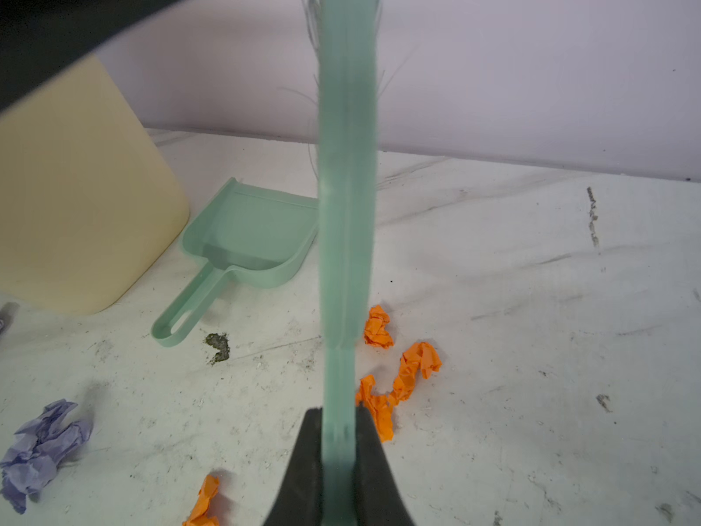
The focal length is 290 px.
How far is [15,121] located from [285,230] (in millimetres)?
220

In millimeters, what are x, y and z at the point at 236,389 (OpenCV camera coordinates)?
(-97, 100, 247)

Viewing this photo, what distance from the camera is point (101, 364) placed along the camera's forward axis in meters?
0.272

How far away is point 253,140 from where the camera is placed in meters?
0.424

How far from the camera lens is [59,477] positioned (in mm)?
227

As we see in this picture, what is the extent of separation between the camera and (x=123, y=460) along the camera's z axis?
0.229 m

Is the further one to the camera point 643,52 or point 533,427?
point 643,52

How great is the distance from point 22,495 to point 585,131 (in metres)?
0.587

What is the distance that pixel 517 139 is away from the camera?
13.80 inches

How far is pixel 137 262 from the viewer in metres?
0.308

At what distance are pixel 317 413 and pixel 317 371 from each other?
16.6 centimetres

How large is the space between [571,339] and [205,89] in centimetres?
52.4

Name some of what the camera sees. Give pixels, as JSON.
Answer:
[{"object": "pale green plastic brush", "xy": [347, 182]}]

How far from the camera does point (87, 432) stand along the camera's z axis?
0.784ft

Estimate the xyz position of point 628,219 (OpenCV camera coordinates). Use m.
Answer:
(0.257, -0.038, 0.290)

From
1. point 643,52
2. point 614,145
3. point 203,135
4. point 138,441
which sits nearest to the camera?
point 138,441

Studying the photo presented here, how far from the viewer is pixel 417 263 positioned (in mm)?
291

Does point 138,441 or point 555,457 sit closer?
point 555,457
